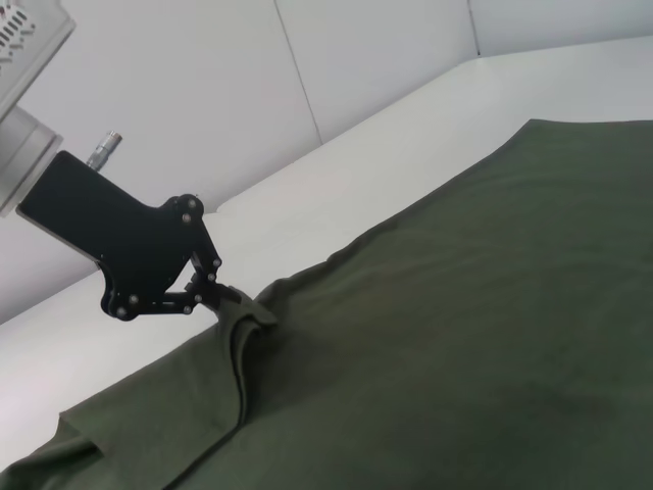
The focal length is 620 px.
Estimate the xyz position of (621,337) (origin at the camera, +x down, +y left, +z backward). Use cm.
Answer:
(5.0, -16.2, -35.0)

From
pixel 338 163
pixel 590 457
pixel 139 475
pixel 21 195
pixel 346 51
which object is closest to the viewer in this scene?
pixel 590 457

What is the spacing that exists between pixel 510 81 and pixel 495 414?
2.283 feet

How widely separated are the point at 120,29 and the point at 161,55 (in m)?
0.06

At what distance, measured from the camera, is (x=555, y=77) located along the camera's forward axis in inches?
33.70

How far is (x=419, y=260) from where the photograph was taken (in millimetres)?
506

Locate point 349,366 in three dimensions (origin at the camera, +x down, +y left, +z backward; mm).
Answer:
(79, -11, -406)

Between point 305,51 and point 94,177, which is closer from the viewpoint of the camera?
point 94,177

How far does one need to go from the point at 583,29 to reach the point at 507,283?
67.7 cm

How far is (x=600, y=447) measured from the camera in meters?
0.29

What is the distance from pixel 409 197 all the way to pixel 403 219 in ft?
0.19

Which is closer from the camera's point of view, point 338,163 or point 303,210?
point 303,210

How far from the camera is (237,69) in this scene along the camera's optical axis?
2.781ft

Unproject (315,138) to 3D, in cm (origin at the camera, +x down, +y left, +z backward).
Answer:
(-16.8, 2.5, -95.0)

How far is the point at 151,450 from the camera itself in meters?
0.39

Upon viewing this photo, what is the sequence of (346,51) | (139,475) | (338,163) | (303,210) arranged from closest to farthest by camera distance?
(139,475), (303,210), (338,163), (346,51)

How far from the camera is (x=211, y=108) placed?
32.82 inches

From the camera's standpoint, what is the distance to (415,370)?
14.99 inches

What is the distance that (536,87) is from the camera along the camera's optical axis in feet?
2.75

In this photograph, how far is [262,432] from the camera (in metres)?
0.38

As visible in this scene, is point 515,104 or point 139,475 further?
point 515,104

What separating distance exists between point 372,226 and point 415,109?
1.306 feet

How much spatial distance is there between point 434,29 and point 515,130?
0.42 m
